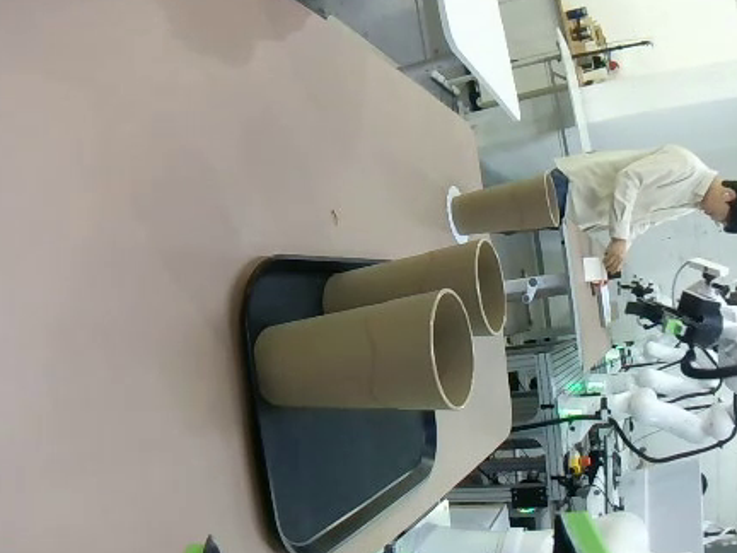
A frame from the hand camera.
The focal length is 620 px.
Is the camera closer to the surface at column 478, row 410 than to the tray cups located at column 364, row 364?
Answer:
No.
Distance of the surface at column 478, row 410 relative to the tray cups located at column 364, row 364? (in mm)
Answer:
I get 576 mm.
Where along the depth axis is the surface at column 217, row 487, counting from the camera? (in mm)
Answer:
That's 424 mm.
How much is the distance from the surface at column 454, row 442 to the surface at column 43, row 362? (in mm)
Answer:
Just about 639 mm.
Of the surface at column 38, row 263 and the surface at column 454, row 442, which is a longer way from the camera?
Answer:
The surface at column 454, row 442 is more distant.
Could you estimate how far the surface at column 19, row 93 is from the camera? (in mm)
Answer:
About 316 mm.
